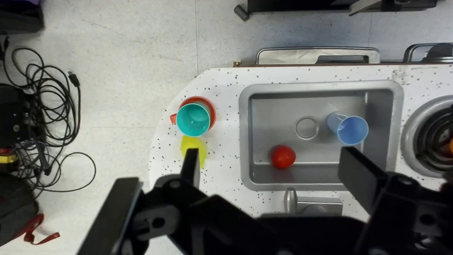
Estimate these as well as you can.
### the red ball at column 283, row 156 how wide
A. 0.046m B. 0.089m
A

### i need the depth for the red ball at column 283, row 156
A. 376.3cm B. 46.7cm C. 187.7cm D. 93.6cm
B

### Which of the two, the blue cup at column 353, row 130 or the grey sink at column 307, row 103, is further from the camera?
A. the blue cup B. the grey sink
B

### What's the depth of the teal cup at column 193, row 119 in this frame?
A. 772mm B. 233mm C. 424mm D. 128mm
C

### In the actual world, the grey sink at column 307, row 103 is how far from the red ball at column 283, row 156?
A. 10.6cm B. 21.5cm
A

